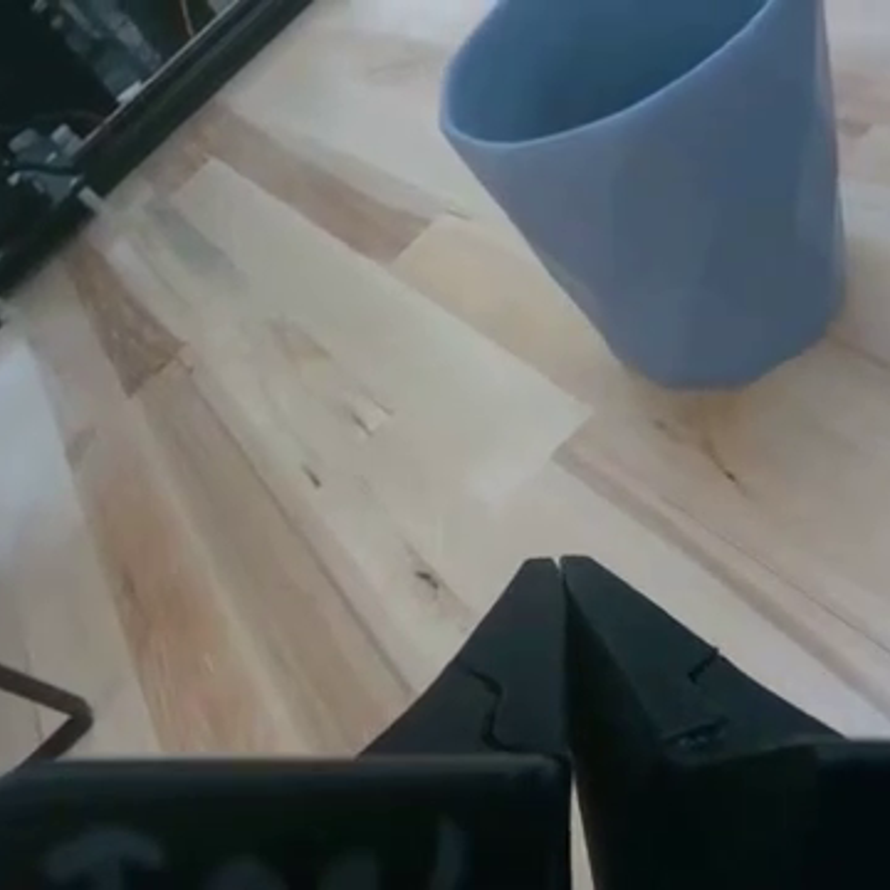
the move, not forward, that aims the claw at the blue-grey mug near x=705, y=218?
1.6 inches right; 1.6 inches up
